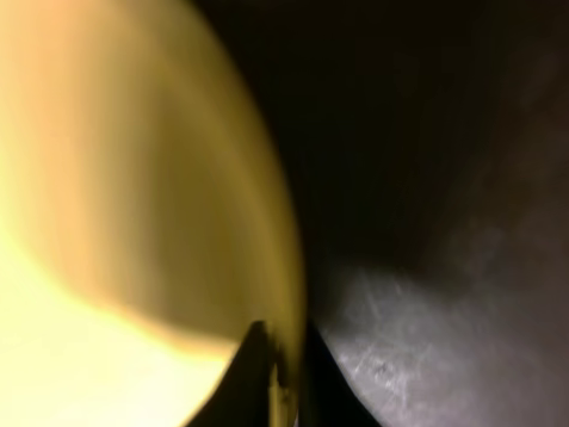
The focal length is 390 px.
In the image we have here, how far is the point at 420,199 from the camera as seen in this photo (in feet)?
0.303

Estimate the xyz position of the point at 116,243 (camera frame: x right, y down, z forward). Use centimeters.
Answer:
(-4.9, 0.9, 11.1)

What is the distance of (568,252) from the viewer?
0.092 meters

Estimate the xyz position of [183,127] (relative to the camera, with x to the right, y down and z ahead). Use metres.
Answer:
(-0.026, -0.022, 0.100)

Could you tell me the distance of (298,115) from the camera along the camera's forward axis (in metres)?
0.090

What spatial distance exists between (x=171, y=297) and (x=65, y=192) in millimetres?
43

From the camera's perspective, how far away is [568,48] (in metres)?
0.082

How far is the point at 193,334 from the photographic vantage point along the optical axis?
11.4 cm

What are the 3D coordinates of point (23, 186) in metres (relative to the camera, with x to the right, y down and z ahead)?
(-0.075, -0.008, 0.109)

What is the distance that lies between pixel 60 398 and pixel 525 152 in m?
0.150

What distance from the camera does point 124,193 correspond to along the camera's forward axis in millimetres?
107

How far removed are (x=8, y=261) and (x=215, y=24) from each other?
93 mm

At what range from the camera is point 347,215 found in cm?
9.5

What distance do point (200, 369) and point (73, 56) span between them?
9.4cm

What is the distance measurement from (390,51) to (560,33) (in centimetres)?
3.5

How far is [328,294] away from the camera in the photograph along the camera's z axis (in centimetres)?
10.0

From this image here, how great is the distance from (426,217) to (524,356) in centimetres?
4.5

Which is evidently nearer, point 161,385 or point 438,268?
point 438,268

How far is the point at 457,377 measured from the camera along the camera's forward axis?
0.336ft
